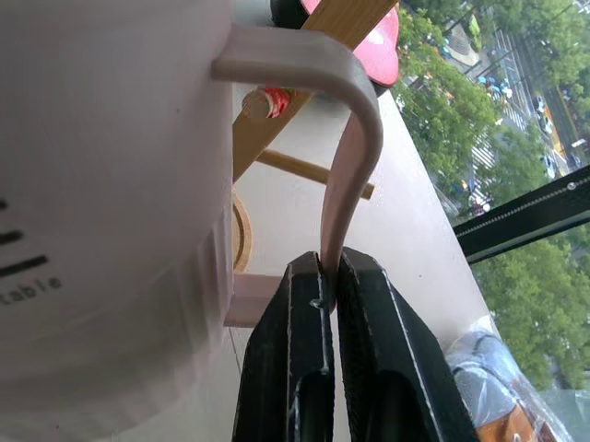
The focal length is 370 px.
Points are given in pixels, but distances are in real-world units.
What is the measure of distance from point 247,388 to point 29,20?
0.064 m

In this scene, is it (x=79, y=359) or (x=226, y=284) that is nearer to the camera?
(x=79, y=359)

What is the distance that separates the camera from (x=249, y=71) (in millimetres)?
61

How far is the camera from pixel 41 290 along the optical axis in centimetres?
6.6

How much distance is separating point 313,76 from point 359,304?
0.042 m

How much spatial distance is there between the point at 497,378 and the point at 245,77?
0.359 m

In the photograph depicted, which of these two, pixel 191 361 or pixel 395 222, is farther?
pixel 395 222

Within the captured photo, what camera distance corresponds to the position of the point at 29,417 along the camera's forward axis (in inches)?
3.64

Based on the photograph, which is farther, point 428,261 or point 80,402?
point 428,261

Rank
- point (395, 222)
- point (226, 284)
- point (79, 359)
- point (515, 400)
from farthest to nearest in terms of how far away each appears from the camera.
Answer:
point (395, 222) → point (515, 400) → point (226, 284) → point (79, 359)

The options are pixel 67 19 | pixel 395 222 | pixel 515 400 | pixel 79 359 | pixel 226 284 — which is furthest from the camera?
pixel 395 222

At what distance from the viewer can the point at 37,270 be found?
0.064 meters

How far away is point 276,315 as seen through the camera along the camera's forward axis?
0.232 ft

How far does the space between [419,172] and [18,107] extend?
1.860 ft

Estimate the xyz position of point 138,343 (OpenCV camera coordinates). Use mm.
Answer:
(-37, 30, 87)

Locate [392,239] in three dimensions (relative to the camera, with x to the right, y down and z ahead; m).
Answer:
(0.125, 0.023, 0.445)

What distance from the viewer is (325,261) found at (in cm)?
8.5

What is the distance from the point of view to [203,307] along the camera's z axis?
0.098 meters

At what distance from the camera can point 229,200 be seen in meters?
0.089

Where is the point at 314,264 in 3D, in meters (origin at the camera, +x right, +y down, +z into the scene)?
(0.006, 0.010, 0.083)

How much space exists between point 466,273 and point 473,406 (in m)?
0.233

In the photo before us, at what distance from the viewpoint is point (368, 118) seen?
0.064 m

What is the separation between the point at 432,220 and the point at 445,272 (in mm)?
80
